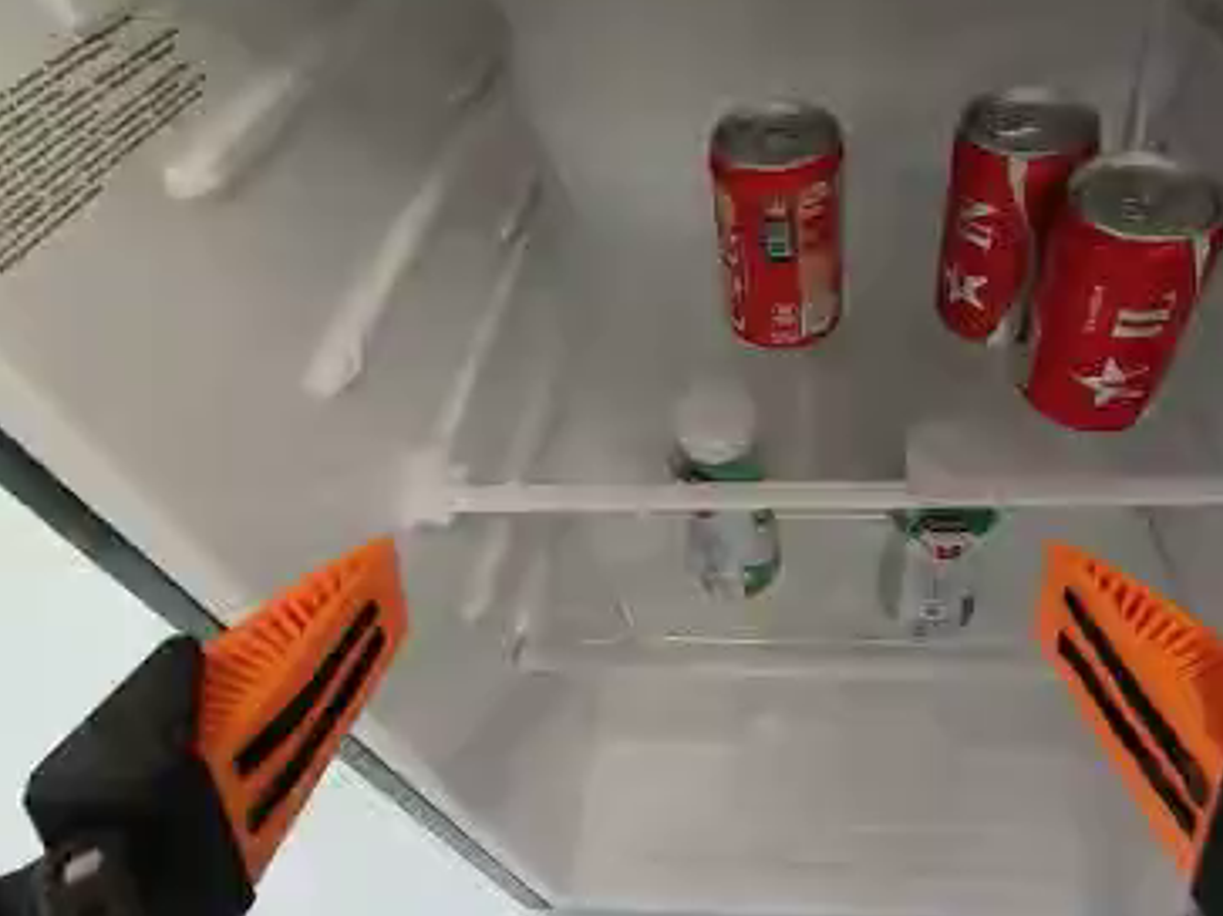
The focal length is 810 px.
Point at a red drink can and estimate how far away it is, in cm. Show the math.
Pixel: (1022, 139)
Endpoints: (955, 331), (1045, 91)
Apparent span = sqrt((1045 - 955)^2 + (331 - 91)^2) = 256 px
Actual span: about 11.0 cm
Depth = focal length * actual span / apparent span = 810 * 11.0 / 256 = 34.8 cm
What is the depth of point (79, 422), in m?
0.196
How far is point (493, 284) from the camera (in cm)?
44.1
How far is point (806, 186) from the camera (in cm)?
33.0
